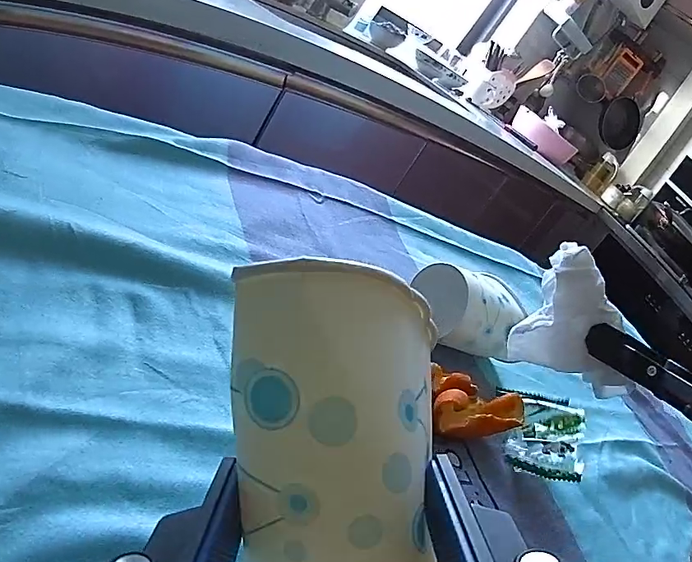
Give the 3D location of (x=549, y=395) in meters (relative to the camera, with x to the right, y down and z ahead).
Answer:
(0.169, 0.091, 0.387)

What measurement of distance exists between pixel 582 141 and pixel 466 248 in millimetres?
1777

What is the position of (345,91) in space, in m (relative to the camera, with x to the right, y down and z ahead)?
(0.001, -0.287, 0.728)

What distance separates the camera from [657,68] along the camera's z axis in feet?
6.081

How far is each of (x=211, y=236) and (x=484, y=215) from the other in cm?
101.9

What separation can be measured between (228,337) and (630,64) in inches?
90.68

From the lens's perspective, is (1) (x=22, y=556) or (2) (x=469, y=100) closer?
(1) (x=22, y=556)

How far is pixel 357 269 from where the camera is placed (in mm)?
104

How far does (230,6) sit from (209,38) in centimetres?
7.1

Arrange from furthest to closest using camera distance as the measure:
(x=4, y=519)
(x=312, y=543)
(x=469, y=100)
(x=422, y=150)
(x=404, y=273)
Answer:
1. (x=469, y=100)
2. (x=422, y=150)
3. (x=404, y=273)
4. (x=4, y=519)
5. (x=312, y=543)

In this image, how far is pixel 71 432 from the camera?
0.151 metres

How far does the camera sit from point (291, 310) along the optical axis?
0.327ft

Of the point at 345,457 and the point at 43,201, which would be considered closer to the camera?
the point at 345,457

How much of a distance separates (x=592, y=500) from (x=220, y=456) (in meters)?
0.266

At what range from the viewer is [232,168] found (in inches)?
14.86

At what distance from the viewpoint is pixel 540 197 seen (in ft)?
4.332

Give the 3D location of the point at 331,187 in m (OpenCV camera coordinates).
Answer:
(-0.012, -0.083, 0.443)

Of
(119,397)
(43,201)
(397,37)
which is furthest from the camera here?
(397,37)

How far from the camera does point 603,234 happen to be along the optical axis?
63.78 inches

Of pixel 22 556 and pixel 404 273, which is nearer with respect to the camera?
pixel 22 556

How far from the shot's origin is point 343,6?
110.4 cm

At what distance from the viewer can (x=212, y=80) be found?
588 mm

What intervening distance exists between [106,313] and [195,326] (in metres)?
0.044
